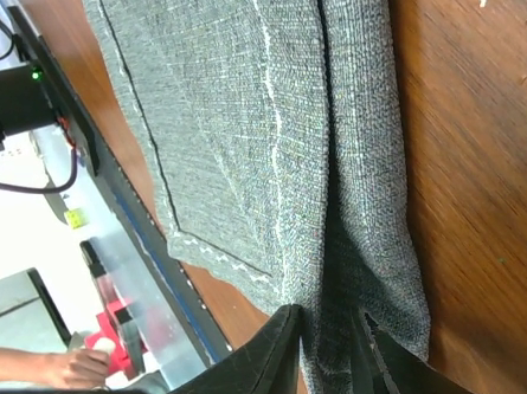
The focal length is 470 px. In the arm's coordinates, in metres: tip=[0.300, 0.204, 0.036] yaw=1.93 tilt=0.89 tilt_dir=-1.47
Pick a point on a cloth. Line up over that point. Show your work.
Cloth: at (252, 76)
Going straight down, the gripper lands at: (322, 314)
Offset right in the image ≈ -0.061 m
Offset up in the image ≈ 0.056 m
Image right, in the arm's axes = (cos(yaw), sin(yaw)) = (cos(1.93), sin(1.93)) = (-0.352, 0.936)
Image up, in the arm's axes = (-sin(yaw), cos(yaw)) = (-0.936, -0.352)
Move = offset right × image right + offset up × image up = -0.061 × (-0.352, 0.936) + 0.056 × (-0.936, -0.352) = (-0.031, -0.077) m
Target = tip + move = (0.300, 0.204) + (-0.031, -0.077) = (0.269, 0.127) m
Length of the move = √((-0.031)² + (-0.077)²) = 0.083 m
Lined up before the move (within 0.02 m)? 0.083 ≥ 0.02, so no
